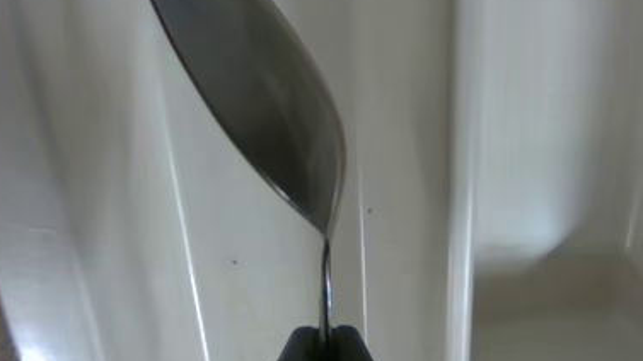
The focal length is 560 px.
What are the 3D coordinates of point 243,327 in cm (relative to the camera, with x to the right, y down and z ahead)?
(-2.5, 4.6, 17.7)

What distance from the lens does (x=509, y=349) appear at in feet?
0.564

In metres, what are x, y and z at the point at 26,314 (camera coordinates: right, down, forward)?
(-0.089, 0.040, 0.168)

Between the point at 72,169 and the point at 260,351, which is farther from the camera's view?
the point at 260,351

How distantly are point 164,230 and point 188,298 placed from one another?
2.4 centimetres

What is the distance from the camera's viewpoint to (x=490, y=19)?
0.143m

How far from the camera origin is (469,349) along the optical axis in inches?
6.80

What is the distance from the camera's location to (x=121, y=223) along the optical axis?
0.521 feet

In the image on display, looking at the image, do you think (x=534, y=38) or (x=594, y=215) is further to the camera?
(x=594, y=215)

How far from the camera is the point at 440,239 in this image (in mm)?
168

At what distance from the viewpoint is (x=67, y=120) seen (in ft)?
0.479

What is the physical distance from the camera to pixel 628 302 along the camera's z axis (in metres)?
0.173

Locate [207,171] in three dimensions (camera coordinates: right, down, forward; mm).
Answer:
(-32, -3, 154)

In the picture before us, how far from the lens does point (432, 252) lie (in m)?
0.169

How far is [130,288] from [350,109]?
8.5cm

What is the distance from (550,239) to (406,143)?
57mm

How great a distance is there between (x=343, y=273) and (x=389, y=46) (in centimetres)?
6.9

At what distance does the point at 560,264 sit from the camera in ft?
0.571

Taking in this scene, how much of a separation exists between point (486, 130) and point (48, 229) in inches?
5.00

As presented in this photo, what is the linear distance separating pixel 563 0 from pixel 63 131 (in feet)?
0.450

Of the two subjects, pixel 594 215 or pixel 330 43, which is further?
pixel 594 215
